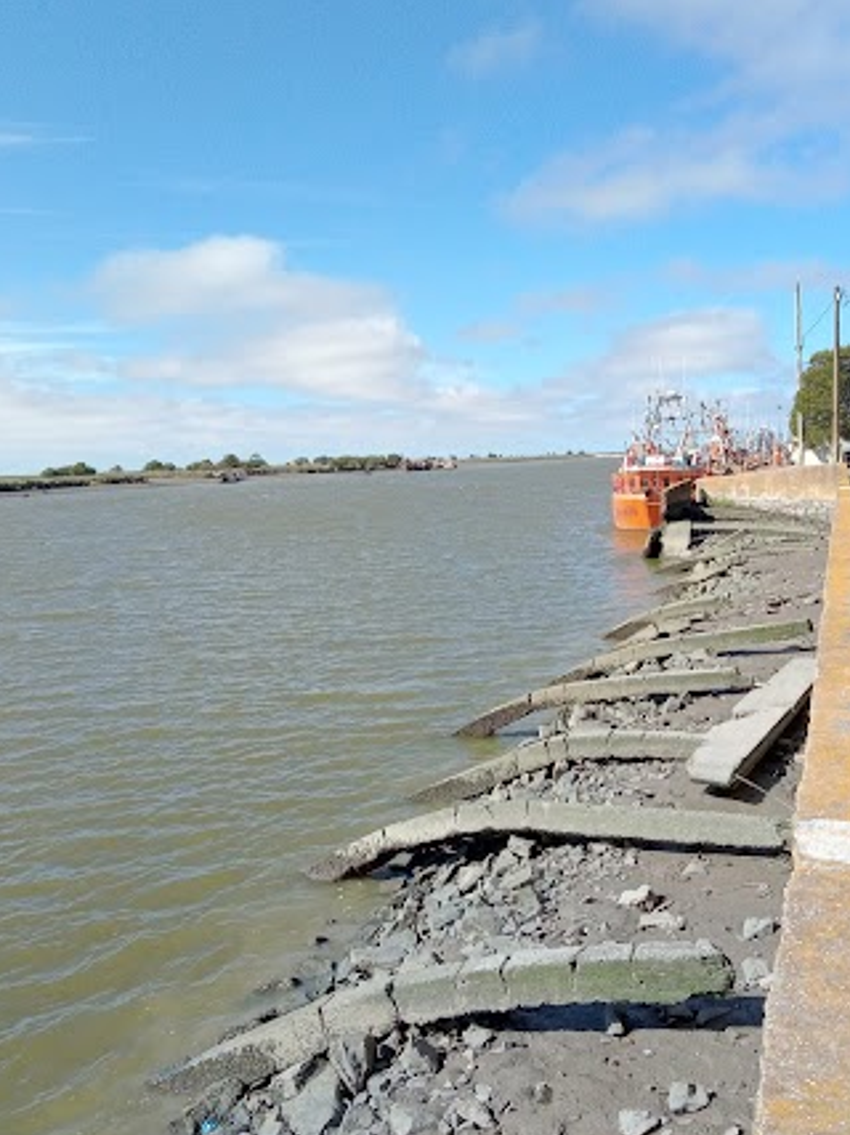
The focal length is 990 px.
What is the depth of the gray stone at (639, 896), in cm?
568.8
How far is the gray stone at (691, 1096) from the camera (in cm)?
375.5
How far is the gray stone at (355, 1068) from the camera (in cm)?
458.6
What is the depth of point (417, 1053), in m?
4.477
